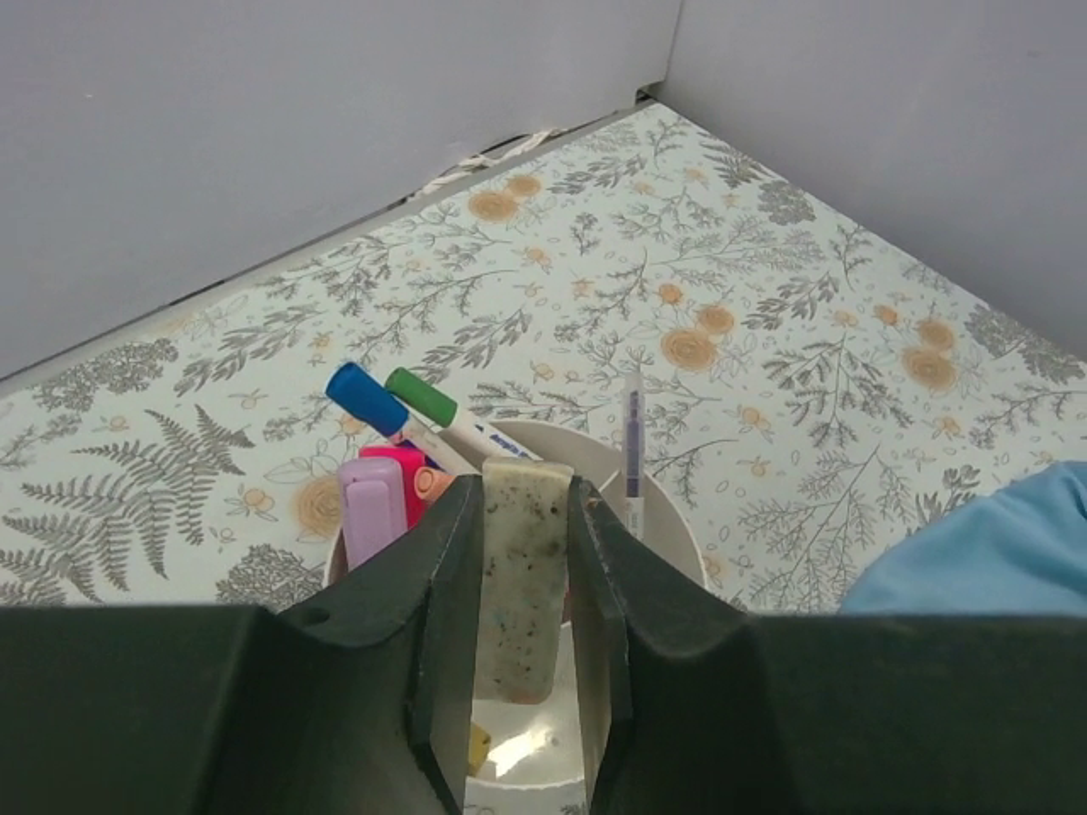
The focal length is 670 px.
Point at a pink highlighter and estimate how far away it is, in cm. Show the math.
Pixel: (371, 483)
Edge pixels: (343, 514), (404, 509)
Size in the image = sqrt((404 - 343)^2 + (514 - 509)^2) = 61 px
Physical size: about 2.2 cm
Distance from the camera = focal length * physical size / size in the image = 670 * 2.2 / 61 = 24.2 cm
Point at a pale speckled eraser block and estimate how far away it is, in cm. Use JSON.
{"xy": [527, 493], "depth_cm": 14.2}
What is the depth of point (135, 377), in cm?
40.7
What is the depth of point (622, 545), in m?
0.102
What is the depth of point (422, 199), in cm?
55.8
